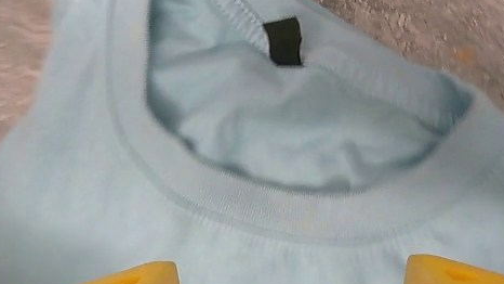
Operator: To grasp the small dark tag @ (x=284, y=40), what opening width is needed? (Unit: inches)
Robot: About 0.5 inches, judging by the image.
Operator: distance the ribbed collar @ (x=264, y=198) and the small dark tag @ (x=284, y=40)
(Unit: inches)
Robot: About 2.4 inches, straight-line.
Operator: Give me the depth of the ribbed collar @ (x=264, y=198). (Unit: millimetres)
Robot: Depth: 163 millimetres.
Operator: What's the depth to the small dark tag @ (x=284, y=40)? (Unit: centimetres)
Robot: Close to 16.4 centimetres.
